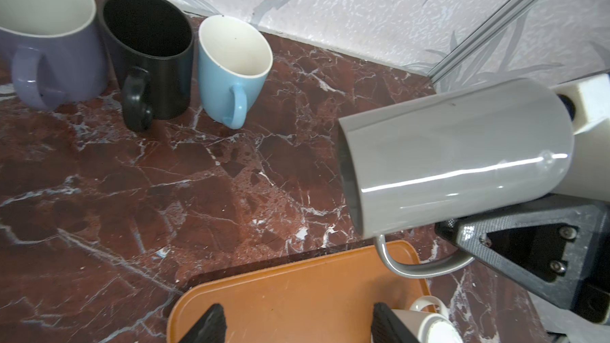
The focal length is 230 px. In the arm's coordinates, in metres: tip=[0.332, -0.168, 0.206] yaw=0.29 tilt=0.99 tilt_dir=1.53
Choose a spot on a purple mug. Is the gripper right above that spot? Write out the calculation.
Purple mug: at (44, 54)
Spot straight below the gripper: (217, 311)
Error right in the image ≈ -0.186 m
Error up in the image ≈ 0.192 m
Image right, in the arm's axes = (cos(yaw), sin(yaw)) = (cos(0.29), sin(0.29)) = (0.958, 0.286)
Image up, in the arm's axes = (-sin(yaw), cos(yaw)) = (-0.286, 0.958)
Move = error right * image right + error up * image up = -0.186 * (0.958, 0.286) + 0.192 * (-0.286, 0.958) = (-0.233, 0.131) m
New position = tip + move = (0.332, -0.168) + (-0.233, 0.131) = (0.099, -0.037) m
Length of the move = sqrt((-0.233)^2 + 0.131^2) = 0.267 m
Lined up (within 0.02 m)? 0.267 >= 0.02, so no
